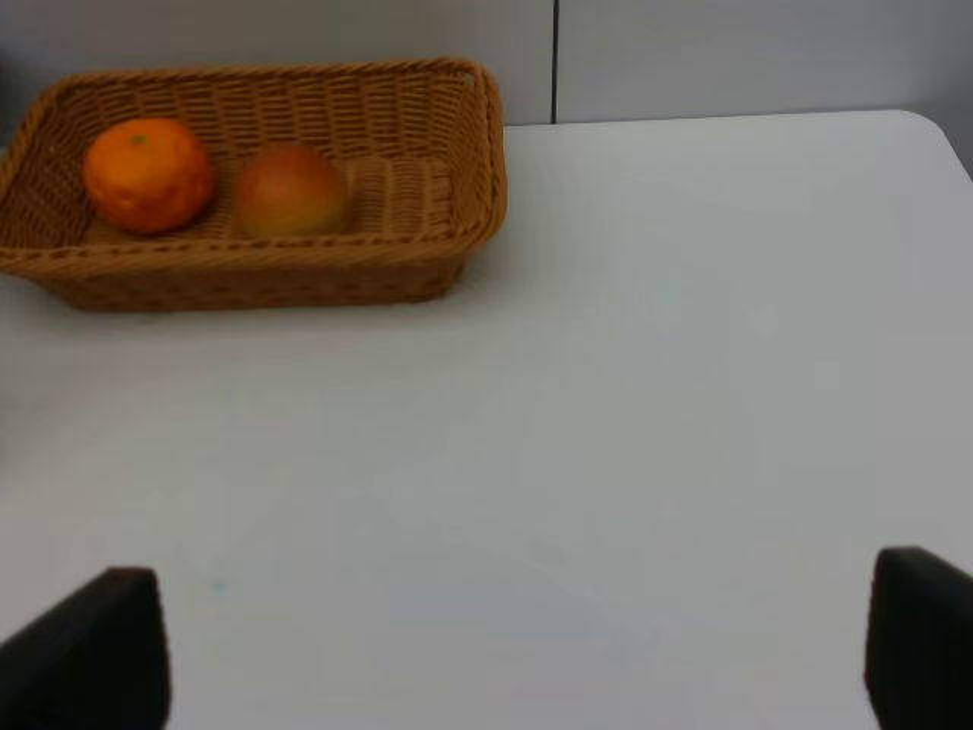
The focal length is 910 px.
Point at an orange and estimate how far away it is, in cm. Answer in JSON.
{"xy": [149, 178], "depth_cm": 52.1}
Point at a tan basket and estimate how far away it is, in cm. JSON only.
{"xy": [411, 128], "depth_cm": 59.4}
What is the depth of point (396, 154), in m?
0.602
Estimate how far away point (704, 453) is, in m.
0.446
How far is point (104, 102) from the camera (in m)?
0.574
